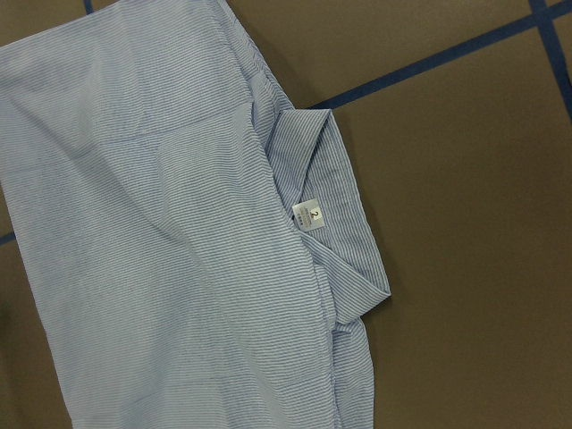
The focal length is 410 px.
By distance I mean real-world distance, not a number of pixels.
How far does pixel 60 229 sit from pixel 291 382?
31.8 centimetres

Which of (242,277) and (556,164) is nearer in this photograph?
(556,164)

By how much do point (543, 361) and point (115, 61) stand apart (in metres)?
0.483

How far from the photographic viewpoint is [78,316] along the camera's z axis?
45.4 cm

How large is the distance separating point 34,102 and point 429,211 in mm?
461

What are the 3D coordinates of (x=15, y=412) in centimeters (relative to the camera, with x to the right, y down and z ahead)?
(-33.8, 24.9, 51.2)

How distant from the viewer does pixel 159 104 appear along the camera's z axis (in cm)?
42.2

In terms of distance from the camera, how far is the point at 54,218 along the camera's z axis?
477mm

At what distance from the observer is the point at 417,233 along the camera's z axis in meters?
0.336

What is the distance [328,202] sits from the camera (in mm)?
360

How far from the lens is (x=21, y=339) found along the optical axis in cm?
50.6

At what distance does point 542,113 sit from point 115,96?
1.311 ft

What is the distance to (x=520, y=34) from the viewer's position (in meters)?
0.307

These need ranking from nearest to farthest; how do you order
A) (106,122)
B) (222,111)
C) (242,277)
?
1. (242,277)
2. (222,111)
3. (106,122)

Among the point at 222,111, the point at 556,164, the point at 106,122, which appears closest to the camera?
the point at 556,164

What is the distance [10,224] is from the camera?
20.25 inches

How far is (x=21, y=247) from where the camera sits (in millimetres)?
497

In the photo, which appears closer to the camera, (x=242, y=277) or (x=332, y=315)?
(x=332, y=315)

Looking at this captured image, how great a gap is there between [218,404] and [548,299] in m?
0.296

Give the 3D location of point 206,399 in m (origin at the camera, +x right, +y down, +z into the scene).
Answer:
(-0.077, 0.178, 0.396)

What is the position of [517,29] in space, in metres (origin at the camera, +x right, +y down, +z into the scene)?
(0.173, -0.138, 0.308)

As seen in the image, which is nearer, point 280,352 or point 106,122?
point 280,352

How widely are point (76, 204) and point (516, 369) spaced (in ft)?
1.492
